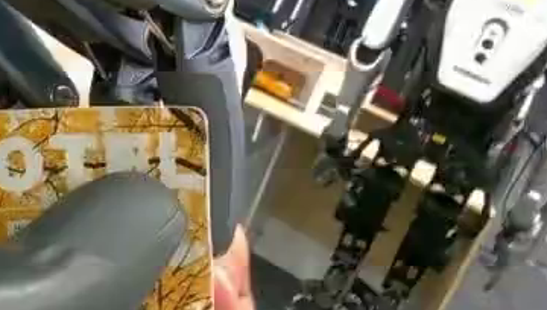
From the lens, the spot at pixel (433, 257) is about 2.0 metres away.
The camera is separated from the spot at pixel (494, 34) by 1.8 metres.
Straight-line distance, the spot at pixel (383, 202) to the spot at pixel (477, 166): 0.3 metres.
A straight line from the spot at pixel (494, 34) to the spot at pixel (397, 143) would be 0.4 metres long.
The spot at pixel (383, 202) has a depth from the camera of 2.1 metres.
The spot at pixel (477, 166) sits 2.0 metres from the camera.
